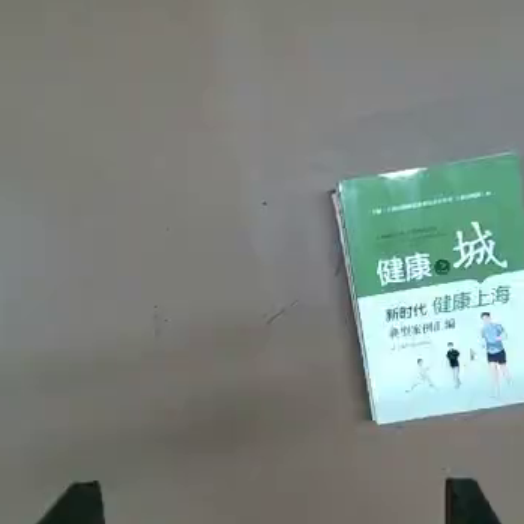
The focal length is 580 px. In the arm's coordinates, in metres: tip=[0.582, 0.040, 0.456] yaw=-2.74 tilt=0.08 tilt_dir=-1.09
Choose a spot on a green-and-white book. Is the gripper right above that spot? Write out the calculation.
Green-and-white book: at (445, 290)
Where the gripper would land: (307, 315)
Gap right in the image ≈ 0.133 m
Gap up in the image ≈ 0.026 m
Image right, in the arm's axes = (cos(yaw), sin(yaw)) = (cos(-2.74), sin(-2.74)) = (-0.920, -0.391)
Image up, in the arm's axes = (-sin(yaw), cos(yaw)) = (0.391, -0.920)
Move = gap right × image right + gap up × image up = 0.133 × (-0.920, -0.391) + 0.026 × (0.391, -0.920) = (-0.112, -0.076) m
Target = tip + move = (0.582, 0.040) + (-0.112, -0.076) = (0.470, -0.036) m
Distance to move = √((-0.112)² + (-0.076)²) = 0.135 m
Lined up (within 0.02 m)? 0.135 ≥ 0.02, so no
